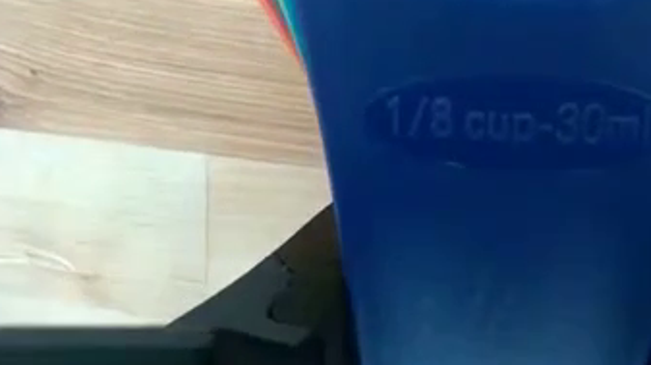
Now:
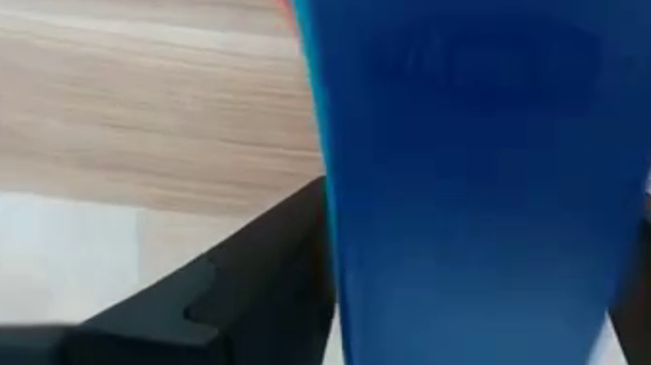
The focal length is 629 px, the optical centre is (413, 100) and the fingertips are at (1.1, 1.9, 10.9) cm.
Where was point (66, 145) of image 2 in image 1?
[134, 89]
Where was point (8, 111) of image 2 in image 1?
[76, 52]
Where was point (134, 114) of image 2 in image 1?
[202, 55]
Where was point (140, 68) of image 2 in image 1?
[209, 7]
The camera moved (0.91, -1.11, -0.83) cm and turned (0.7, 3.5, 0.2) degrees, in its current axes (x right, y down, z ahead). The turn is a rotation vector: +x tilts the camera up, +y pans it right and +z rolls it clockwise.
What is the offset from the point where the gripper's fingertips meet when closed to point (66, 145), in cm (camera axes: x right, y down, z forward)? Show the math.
In image 1: (134, 89)
Lens distortion: small
Corrected for the turn = (134, 89) rotated by (-0.7, -3.5, -0.2) degrees = (87, 98)
Disparity in y = 98 - 145 = -47 px
Pixels from centre = 98 - 100 = -2 px
Depth = (focal length · move down - pixels from centre · move ahead) / disparity = (629 · (-1.11) - (-2) · (-0.83)) / (-47) = (-698.19 - 1.66) / (-47) = -699.85 / (-47) = 14.9 cm
Right of the camera = (x - centre x) · depth / focal length = (66 - 413) · 14.9 / 629 = -8.2 cm
Down from the camera = (y - centre y) · depth / focal length = (145 - 100) · 14.9 / 629 = 1.1 cm
Offset = (right, down, depth) - fingertips = (-8.2, 1.1, 14.9) - (1.1, 1.9, 10.9) = (-9.3, -0.8, 4.0) cm
Between the fingers? no
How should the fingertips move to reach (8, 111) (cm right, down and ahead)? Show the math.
In image 1: (76, 52)
Lens distortion: small
Corrected for the turn = (76, 52) rotated by (-0.7, -3.5, -0.2) degrees = (25, 59)
Disparity in y = 59 - 111 = -52 px
Pixels from centre = 59 - 100 = -41 px
Depth = (focal length · move down - pixels from centre · move ahead) / disparity = (629 · (-1.11) - (-41) · (-0.83)) / (-52) = (-698.19 - 34.03) / (-52) = -732.22 / (-52) = 14.1 cm
Right of the camera = (x - centre x) · depth / focal length = (8 - 413) · 14.1 / 629 = -9.1 cm
Down from the camera = (y - centre y) · depth / focal length = (111 - 100) · 14.1 / 629 = 0.2 cm
Offset = (right, down, depth) - fingertips = (-9.1, 0.2, 14.1) - (1.1, 1.9, 10.9) = (-10.2, -1.7, 3.2) cm
Between the fingers? no
